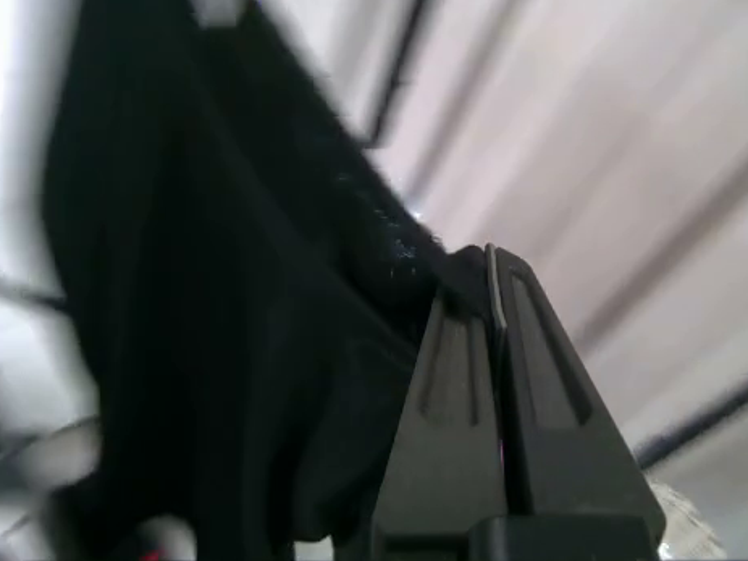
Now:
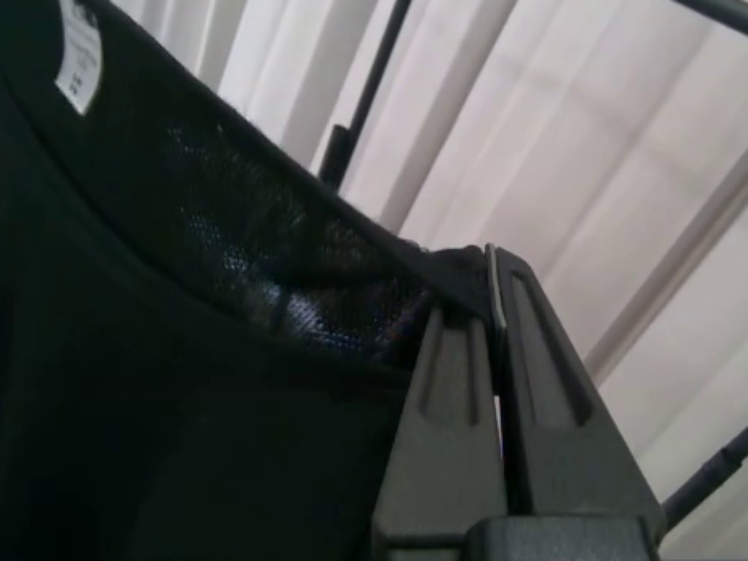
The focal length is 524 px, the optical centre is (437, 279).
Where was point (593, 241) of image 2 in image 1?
[687, 119]
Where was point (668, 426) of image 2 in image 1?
[745, 319]
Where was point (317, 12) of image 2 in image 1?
out of view
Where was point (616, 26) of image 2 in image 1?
out of view
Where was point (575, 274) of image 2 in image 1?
[662, 155]
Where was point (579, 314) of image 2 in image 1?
[661, 199]
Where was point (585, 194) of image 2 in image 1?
[683, 64]
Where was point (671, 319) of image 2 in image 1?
out of view
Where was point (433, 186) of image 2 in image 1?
[513, 56]
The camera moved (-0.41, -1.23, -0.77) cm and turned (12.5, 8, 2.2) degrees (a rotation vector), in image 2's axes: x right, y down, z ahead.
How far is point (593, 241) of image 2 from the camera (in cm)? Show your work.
Same point in image 1: (687, 119)
Lens distortion: small
Without the rotation = (687, 119) rotated by (-12.5, -8, -2.2) degrees = (590, 236)
Shift in y = 236 - 241 = -5 px, too small to triangulate
Depth ≈ 100.8 cm
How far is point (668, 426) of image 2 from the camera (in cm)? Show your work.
Same point in image 1: (745, 319)
Lens distortion: small
Without the rotation = (745, 319) rotated by (-12.5, -8, -2.2) degrees = (666, 421)
Shift in y = 421 - 426 = -5 px, too small to triangulate
Depth ≈ 96.5 cm
